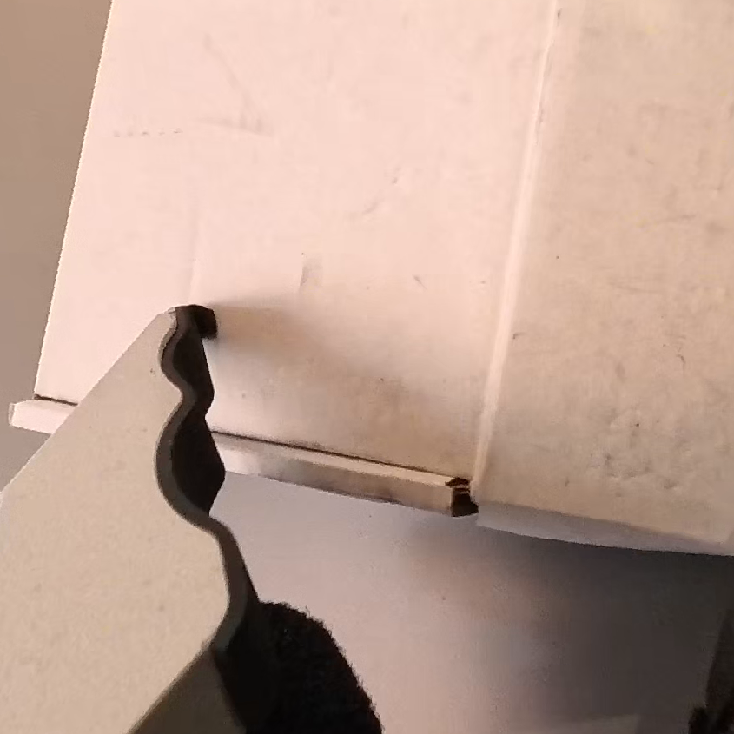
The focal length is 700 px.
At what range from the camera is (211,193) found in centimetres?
15.2

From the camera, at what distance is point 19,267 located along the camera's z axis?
0.830 ft

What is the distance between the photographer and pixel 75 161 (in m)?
0.248

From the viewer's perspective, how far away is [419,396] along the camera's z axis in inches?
4.95

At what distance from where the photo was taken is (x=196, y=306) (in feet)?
0.490

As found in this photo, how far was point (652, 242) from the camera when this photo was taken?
0.370 ft

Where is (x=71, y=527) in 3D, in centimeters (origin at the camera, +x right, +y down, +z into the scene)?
(-3.3, 1.9, 9.0)

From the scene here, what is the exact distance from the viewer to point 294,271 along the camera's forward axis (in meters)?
0.141

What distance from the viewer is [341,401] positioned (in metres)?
0.133

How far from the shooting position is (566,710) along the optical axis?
152 mm
